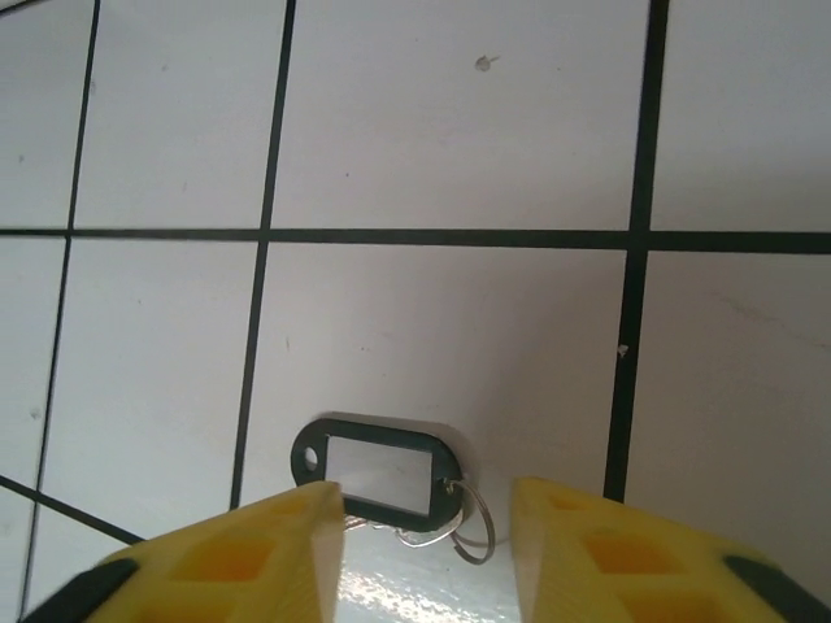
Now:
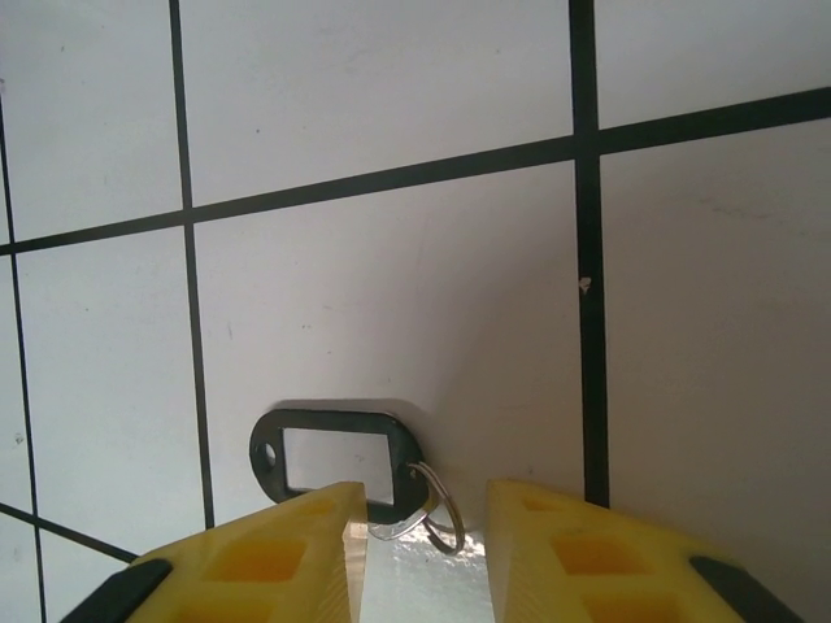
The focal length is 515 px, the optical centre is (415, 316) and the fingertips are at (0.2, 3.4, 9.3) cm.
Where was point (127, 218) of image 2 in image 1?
[201, 227]
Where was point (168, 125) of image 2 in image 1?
[258, 153]
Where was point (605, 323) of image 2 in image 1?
[635, 385]
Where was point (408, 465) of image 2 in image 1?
[447, 481]
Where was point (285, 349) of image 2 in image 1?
[340, 366]
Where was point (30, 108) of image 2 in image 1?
[118, 113]
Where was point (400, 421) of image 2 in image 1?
[444, 442]
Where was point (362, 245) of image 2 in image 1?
[428, 288]
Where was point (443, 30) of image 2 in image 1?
[530, 127]
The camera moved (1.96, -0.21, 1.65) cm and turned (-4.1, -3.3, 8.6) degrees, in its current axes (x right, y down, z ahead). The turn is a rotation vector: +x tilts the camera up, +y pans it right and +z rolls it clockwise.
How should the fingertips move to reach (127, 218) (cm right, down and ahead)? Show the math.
Same point in image 1: (201, 227)
Lens distortion: small
With the camera's turn undone = (201, 227) rotated by (4.1, 3.3, -8.6) degrees = (219, 222)
Parallax in x = 219 − 127 = 92 px
Pixels from centre = 219 − 415 = -196 px
Depth = (focal length × move right − pixels from centre × move ahead) ÷ parallax = (515 × 1.96 − (-196) × 1.65) ÷ 92 = (1009.4 − (-323.4)) ÷ 92 = 1332.8 ÷ 92 = 14.5 cm
Right of the camera = (x − centre x) × depth ÷ focal length = (127 − 415) × 14.5 ÷ 515 = -8.1 cm
Down from the camera = (y − centre y) × depth ÷ focal length = (218 − 316) × 14.5 ÷ 515 = -2.8 cm
From the fingertips = (right, down, depth) − fingertips = (-8.1, -2.8, 14.5) − (0.2, 3.4, 9.3) = (-8.3, -6.2, 5.2) cm
Between the fingers? no
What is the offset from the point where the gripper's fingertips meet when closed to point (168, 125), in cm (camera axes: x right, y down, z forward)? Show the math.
Same point in image 1: (258, 153)
Lens distortion: small
With the camera's turn undone = (258, 153) rotated by (4.1, 3.3, -8.6) degrees = (261, 138)
Parallax in x = 261 − 168 = 93 px
Pixels from centre = 261 − 415 = -154 px
Depth = (focal length × move right − pixels from centre × move ahead) ÷ parallax = (515 × 1.96 − (-154) × 1.65) ÷ 93 = (1009.4 − (-254.1)) ÷ 93 = 1263.5 ÷ 93 = 13.6 cm
Right of the camera ≈ -6.6 cm
Down from the camera ≈ -5.1 cm
From the fingertips = (right, down, depth) − fingertips = (-6.6, -5.1, 13.6) − (0.2, 3.4, 9.3) = (-6.8, -8.5, 4.3) cm
Between the fingers? no
